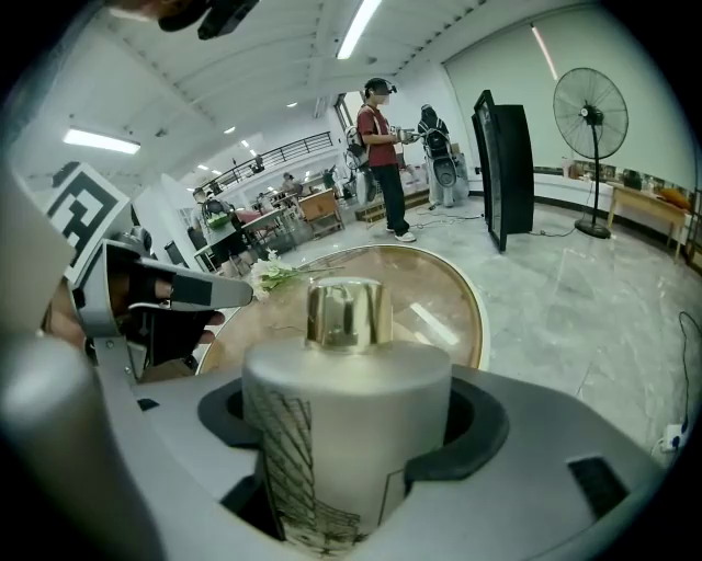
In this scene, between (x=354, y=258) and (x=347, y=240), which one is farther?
(x=347, y=240)

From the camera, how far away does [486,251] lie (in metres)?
0.992

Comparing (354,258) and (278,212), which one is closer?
(354,258)

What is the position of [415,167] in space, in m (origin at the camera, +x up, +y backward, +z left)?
(2.313, -2.948, -1.380)

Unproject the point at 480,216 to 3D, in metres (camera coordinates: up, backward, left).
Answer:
(0.697, -1.525, -1.498)

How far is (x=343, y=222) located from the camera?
3264mm

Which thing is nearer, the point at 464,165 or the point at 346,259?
the point at 346,259

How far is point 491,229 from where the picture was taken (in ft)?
3.596

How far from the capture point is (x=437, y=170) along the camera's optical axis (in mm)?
2073

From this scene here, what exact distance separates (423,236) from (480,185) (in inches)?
78.76

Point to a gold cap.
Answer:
(348, 312)

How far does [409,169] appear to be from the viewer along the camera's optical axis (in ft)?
9.685

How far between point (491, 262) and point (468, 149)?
8.682 ft

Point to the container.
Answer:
(340,427)

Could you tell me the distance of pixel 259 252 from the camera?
2905 mm

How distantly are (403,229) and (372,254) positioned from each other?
4.243ft

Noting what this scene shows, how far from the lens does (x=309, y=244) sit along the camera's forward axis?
285.3 centimetres

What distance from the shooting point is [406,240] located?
155.0 cm

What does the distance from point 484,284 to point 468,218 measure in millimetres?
1215
